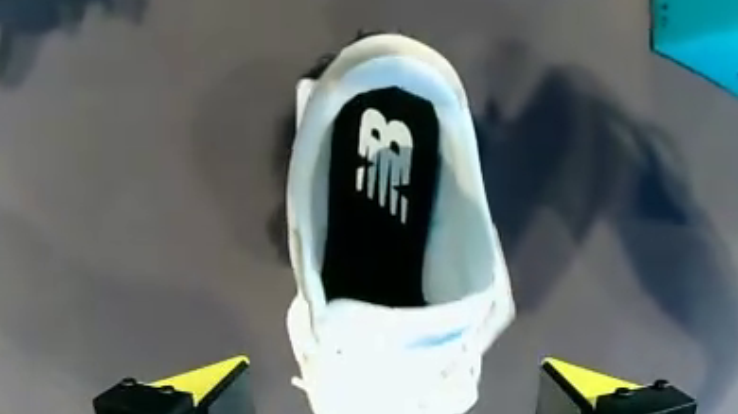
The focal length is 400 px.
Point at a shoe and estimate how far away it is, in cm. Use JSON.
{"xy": [402, 229], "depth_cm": 22.1}
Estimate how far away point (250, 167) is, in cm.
24.2
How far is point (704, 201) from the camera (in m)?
0.306
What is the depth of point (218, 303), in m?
0.256
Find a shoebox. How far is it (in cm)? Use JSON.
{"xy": [708, 10], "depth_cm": 19.6}
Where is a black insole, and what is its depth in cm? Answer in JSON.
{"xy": [385, 133], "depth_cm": 20.7}
